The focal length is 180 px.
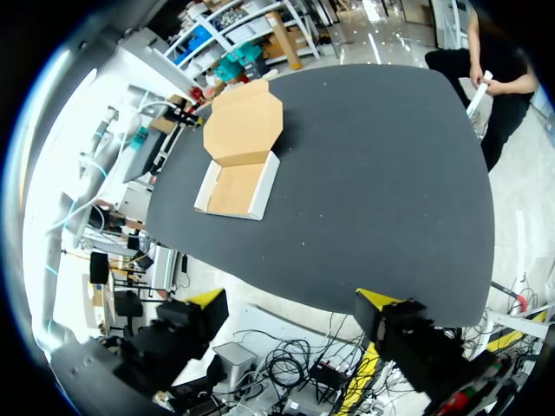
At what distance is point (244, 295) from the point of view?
119.1 centimetres

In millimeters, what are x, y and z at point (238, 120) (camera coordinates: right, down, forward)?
(-123, -240, 369)

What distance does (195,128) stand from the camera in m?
0.697

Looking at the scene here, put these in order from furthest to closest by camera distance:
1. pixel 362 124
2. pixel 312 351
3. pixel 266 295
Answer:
pixel 266 295 > pixel 312 351 > pixel 362 124

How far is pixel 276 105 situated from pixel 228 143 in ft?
0.510

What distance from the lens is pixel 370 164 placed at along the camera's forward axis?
303mm

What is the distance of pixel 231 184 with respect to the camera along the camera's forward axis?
1.441 feet

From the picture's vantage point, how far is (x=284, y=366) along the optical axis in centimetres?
81.7

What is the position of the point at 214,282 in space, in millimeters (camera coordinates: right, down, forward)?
(-626, 494, 1360)

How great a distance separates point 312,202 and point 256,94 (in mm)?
276

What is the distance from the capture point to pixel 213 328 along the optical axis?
3.06 inches

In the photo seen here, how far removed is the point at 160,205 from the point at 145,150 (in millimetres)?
1178

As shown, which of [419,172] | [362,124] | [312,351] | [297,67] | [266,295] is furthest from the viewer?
[297,67]

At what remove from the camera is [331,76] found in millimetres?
421

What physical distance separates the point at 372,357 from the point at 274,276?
0.885m

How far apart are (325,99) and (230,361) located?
1262 mm

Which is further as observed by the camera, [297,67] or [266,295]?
[297,67]

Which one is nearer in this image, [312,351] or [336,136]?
[336,136]

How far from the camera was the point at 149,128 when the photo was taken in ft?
3.347

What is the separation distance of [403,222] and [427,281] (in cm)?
10.4

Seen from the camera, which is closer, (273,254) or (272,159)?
(273,254)

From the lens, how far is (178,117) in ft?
1.842

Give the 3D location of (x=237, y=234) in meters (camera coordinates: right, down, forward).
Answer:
(-0.116, 0.026, 0.388)
